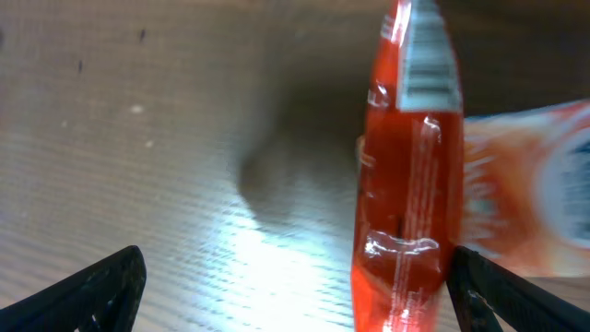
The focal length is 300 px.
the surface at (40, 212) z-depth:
0.16 m
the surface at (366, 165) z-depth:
0.09 m
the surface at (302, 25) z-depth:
0.13 m
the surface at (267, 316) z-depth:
0.14 m
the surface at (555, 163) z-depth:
0.09 m
